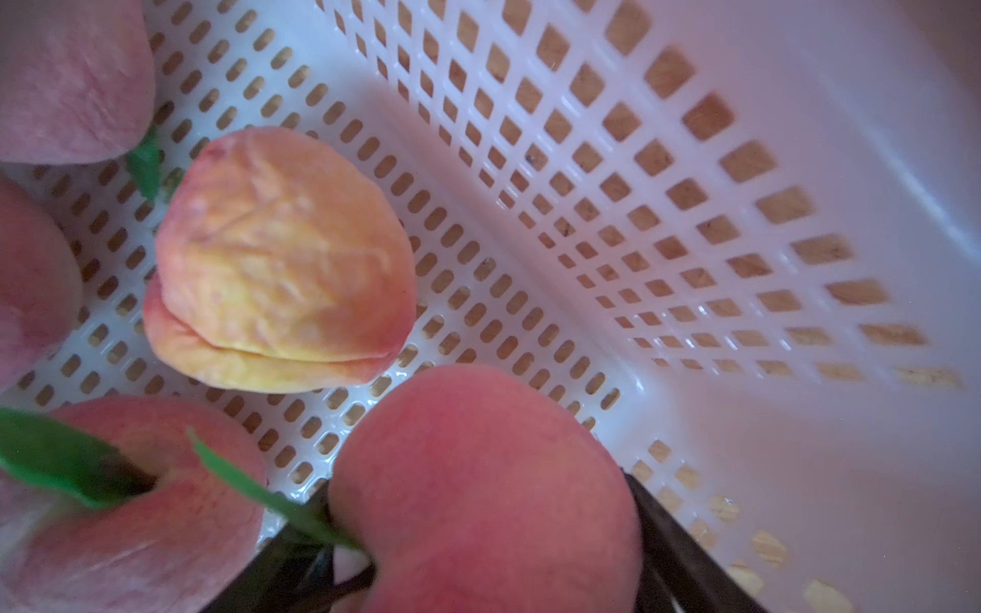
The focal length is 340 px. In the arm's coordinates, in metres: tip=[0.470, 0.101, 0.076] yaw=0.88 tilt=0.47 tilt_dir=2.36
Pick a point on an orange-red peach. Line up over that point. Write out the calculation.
Orange-red peach: at (151, 554)
Spot straight below the gripper: (476, 426)
Gap right in the picture ≈ -0.083 m
Gap up in the picture ≈ -0.010 m
Picture right, in the arm's axes = (cos(yaw), sin(yaw)) = (cos(0.88), sin(0.88)) = (0.637, 0.771)
Picture up, in the arm's axes = (-sin(yaw), cos(yaw)) = (-0.771, 0.637)
Move = gap right × picture right + gap up × picture up = -0.083 × (0.637, 0.771) + (-0.010) × (-0.771, 0.637) = (-0.045, -0.070) m
New position = tip + move = (0.470, 0.101) + (-0.045, -0.070) = (0.425, 0.031) m
Distance to move = √((-0.045)² + (-0.070)²) = 0.083 m
Already lined up (within 0.02 m)? 0.083 ≥ 0.02, so no
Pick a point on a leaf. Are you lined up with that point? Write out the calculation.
Leaf: at (301, 516)
Spot straight below the gripper: (476, 426)
Gap right in the picture ≈ -0.037 m
Gap up in the picture ≈ 0.009 m (as if seen from straight overhead; perspective puts the point's pixel below the landing spot)
Picture right, in the arm's axes = (cos(yaw), sin(yaw)) = (cos(0.88), sin(0.88)) = (0.637, 0.771)
Picture up, in the arm's axes = (-sin(yaw), cos(yaw)) = (-0.771, 0.637)
Move = gap right × picture right + gap up × picture up = -0.037 × (0.637, 0.771) + 0.009 × (-0.771, 0.637) = (-0.031, -0.023) m
New position = tip + move = (0.470, 0.101) + (-0.031, -0.023) = (0.439, 0.078) m
Distance to move = √((-0.031)² + (-0.023)²) = 0.039 m
Lined up (within 0.02 m)? 0.039 ≥ 0.02, so no
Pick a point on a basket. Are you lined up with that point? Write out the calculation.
Basket: at (682, 188)
Spot straight below the gripper: (476, 426)
Gap right in the picture ≈ 0.044 m
Gap up in the picture ≈ 0.075 m
Picture right, in the arm's axes = (cos(yaw), sin(yaw)) = (cos(0.88), sin(0.88)) = (0.637, 0.771)
Picture up, in the arm's axes = (-sin(yaw), cos(yaw)) = (-0.771, 0.637)
Move = gap right × picture right + gap up × picture up = 0.044 × (0.637, 0.771) + 0.075 × (-0.771, 0.637) = (-0.030, 0.082) m
New position = tip + move = (0.470, 0.101) + (-0.030, 0.082) = (0.440, 0.183) m
Distance to move = √((-0.030)² + 0.082²) = 0.087 m
Lined up (within 0.02 m)? 0.087 ≥ 0.02, so no
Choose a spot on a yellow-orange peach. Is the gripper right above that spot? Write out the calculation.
Yellow-orange peach: at (281, 301)
Spot straight below the gripper: (476, 426)
Gap right in the picture ≈ -0.048 m
Gap up in the picture ≈ 0.050 m
Picture right, in the arm's axes = (cos(yaw), sin(yaw)) = (cos(0.88), sin(0.88)) = (0.637, 0.771)
Picture up, in the arm's axes = (-sin(yaw), cos(yaw)) = (-0.771, 0.637)
Move = gap right × picture right + gap up × picture up = -0.048 × (0.637, 0.771) + 0.050 × (-0.771, 0.637) = (-0.069, -0.005) m
New position = tip + move = (0.470, 0.101) + (-0.069, -0.005) = (0.401, 0.096) m
Distance to move = √((-0.069)² + (-0.005)²) = 0.069 m
Lined up (within 0.02 m)? 0.069 ≥ 0.02, so no
